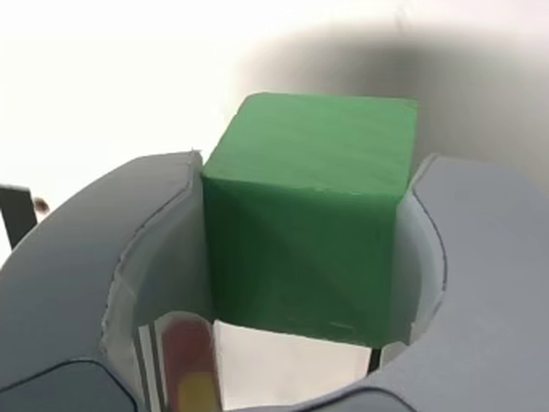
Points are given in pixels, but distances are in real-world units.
The spot at (189, 68) and the spot at (94, 20) sit about 42 millimetres from each other.
The distance between the camera and the spot at (234, 375) comes out to 348 millimetres.
From where the picture was taken, the spot at (173, 90) is about 256 millimetres away.
